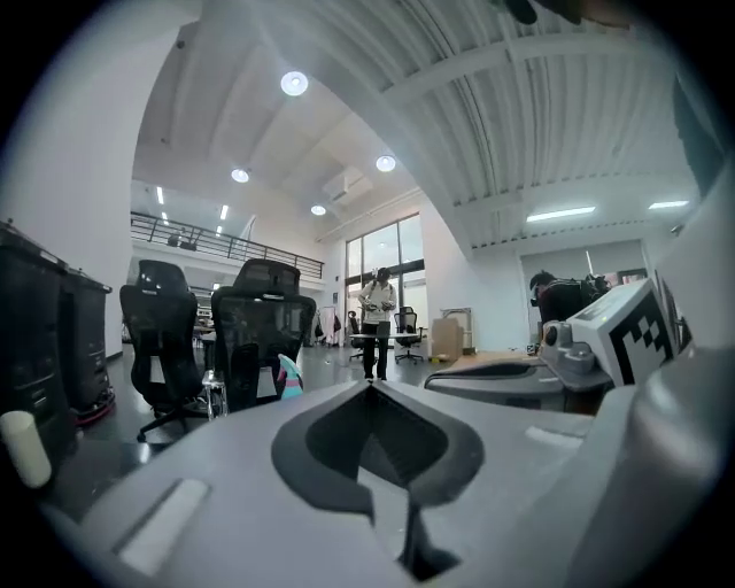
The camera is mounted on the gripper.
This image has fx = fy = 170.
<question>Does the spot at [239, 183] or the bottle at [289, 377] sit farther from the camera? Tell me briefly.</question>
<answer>That would be the spot at [239, 183].</answer>
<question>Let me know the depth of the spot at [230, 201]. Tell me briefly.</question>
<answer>Estimated at 4.10 m.</answer>
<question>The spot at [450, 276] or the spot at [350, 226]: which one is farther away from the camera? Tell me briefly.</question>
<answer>It would be the spot at [350, 226].</answer>
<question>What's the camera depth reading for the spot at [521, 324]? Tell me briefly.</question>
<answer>3.04 m or so.</answer>
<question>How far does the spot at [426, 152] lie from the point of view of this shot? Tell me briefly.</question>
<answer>1.43 m from the camera.</answer>
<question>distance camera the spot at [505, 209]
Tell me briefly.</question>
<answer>Roughly 2.26 m.</answer>
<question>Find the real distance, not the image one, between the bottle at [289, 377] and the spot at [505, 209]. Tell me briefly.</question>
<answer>That's roughly 3.49 m.</answer>
